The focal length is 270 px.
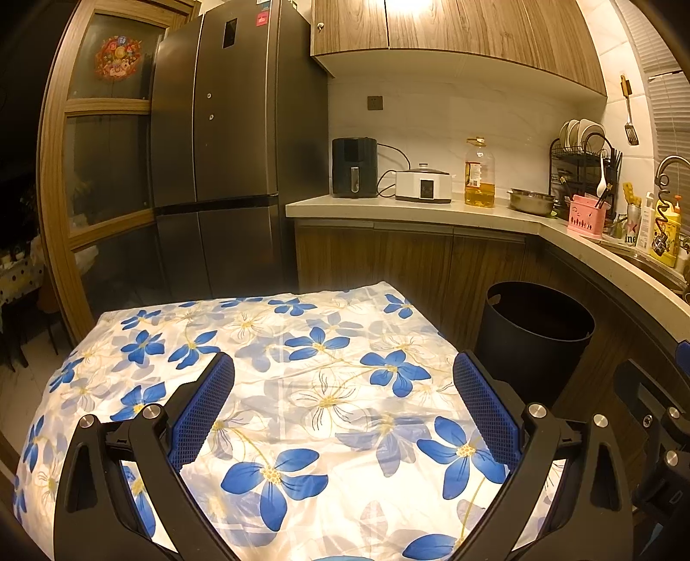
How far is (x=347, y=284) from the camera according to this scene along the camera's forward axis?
1.071m

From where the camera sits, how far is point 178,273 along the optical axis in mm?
1136

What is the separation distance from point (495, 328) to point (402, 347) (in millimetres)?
155

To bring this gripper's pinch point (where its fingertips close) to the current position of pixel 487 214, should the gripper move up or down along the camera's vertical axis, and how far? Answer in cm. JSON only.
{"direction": "up", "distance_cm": 27.5}

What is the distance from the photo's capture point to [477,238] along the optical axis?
87.2 cm

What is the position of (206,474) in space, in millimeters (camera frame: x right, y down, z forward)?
(-138, 193, 190)

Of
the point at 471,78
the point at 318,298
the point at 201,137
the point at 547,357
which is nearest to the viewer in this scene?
the point at 547,357

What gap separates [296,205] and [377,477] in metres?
0.939

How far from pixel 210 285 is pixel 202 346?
79.5cm

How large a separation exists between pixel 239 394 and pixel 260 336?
5.29 inches

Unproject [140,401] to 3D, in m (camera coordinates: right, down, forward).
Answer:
(-0.272, 0.160, 0.254)

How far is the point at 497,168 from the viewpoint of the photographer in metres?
1.194

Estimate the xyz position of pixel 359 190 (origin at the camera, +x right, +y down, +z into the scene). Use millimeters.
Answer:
(74, -426, 1183)

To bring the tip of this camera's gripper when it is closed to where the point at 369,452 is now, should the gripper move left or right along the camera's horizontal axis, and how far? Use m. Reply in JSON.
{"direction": "right", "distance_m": 0.028}

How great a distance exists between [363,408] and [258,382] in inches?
5.66

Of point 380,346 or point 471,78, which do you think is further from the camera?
point 471,78

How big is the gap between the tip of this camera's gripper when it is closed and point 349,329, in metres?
0.344

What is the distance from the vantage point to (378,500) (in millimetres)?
186

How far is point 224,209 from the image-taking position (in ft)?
3.056

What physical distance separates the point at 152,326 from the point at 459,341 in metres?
1.081

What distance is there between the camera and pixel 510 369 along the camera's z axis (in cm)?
33.7

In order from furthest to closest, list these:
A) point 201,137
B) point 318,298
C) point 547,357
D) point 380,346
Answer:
point 201,137
point 318,298
point 380,346
point 547,357

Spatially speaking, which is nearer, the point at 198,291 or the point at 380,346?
the point at 380,346

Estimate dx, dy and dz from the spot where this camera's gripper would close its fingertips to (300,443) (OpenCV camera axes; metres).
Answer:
(-0.045, 0.136, 0.113)

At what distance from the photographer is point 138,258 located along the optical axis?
1.091 m

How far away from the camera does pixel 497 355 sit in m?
0.360

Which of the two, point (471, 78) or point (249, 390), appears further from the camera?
point (471, 78)
